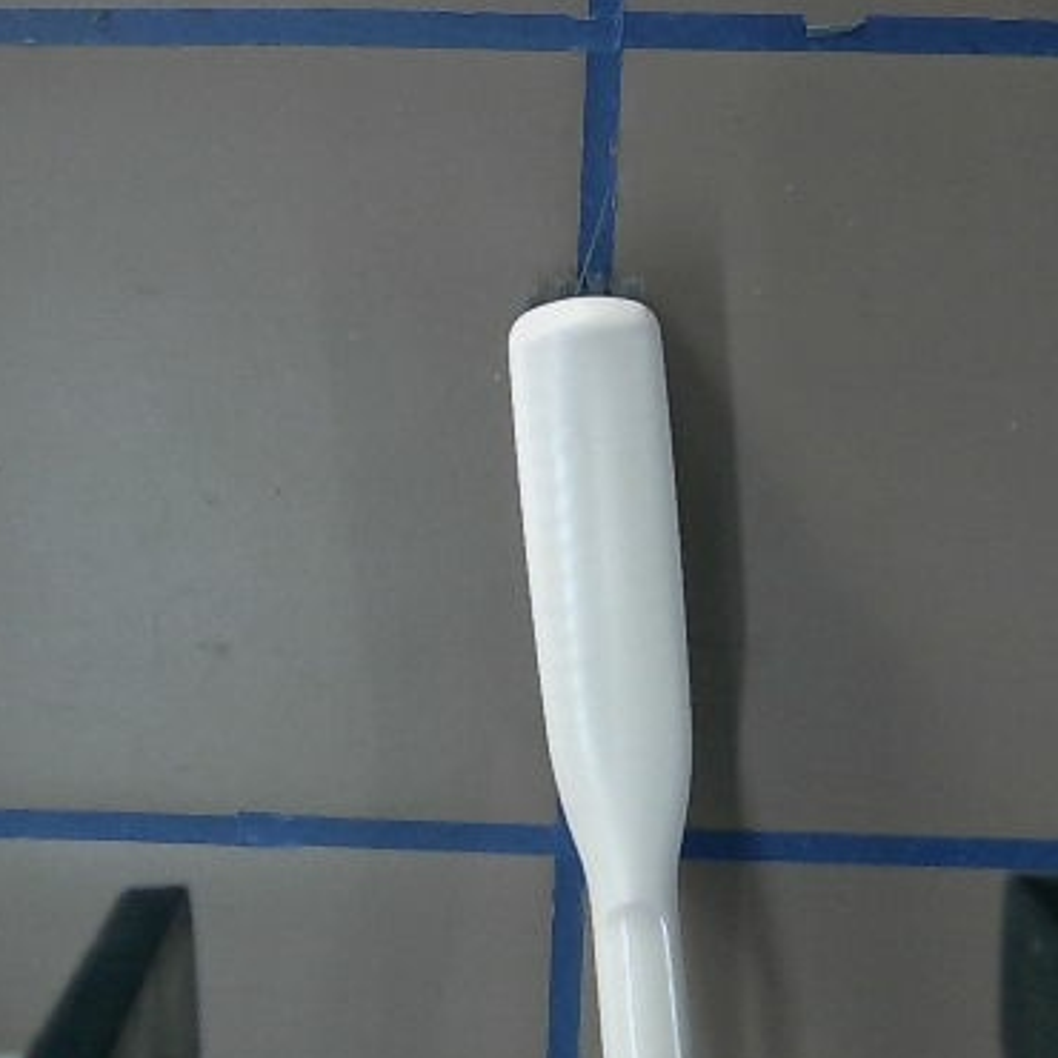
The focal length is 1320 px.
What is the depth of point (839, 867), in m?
0.404
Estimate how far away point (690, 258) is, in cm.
37.5
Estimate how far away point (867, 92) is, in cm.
36.6
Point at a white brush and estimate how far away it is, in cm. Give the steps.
Pixel: (596, 490)
Edges: (545, 714), (687, 702)
Size in pixels = sqrt((687 - 545)^2 + (714 - 702)^2) = 143 px
Real size ≈ 3.7 cm
Depth = focal length * real size / size in pixels = 1320 * 3.7 / 143 = 34.2 cm
